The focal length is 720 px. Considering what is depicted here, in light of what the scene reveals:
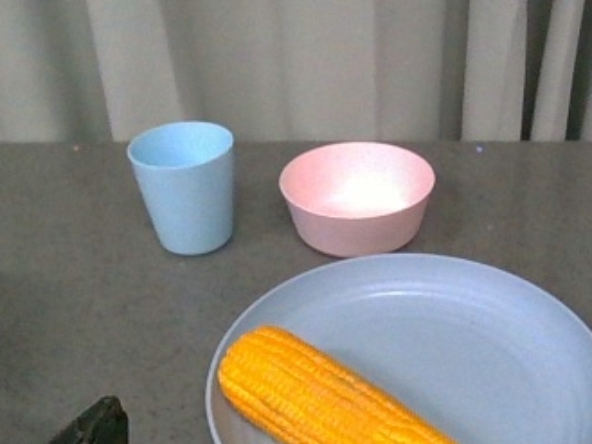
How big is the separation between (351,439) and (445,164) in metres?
0.395

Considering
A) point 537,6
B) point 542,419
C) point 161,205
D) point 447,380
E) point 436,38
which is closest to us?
point 542,419

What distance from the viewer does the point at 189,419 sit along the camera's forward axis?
420 mm

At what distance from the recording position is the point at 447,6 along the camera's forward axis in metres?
0.672

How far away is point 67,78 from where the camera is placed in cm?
76.5

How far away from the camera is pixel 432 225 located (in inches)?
23.23

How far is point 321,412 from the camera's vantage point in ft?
1.180

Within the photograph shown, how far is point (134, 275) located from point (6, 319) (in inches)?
3.63

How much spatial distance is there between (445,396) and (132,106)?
0.467 meters

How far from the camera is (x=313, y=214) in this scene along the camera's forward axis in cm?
52.7

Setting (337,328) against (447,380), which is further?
(337,328)

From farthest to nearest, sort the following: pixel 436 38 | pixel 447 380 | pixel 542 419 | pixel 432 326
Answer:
1. pixel 436 38
2. pixel 432 326
3. pixel 447 380
4. pixel 542 419

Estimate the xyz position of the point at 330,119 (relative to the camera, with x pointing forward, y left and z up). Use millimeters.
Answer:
(723, -35, 102)

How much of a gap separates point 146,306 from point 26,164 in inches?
11.48

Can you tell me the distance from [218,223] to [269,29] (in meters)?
0.233

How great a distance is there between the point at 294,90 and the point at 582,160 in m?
0.291

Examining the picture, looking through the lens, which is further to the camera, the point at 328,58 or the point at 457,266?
the point at 328,58

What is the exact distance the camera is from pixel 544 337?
43.3 centimetres

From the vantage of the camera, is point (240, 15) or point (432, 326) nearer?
point (432, 326)

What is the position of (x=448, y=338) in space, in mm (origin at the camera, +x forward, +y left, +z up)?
(455, -99, -76)

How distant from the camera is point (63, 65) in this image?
2.484 feet

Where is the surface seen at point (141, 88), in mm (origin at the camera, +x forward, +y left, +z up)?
(723, 150, 130)

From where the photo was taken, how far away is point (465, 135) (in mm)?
732
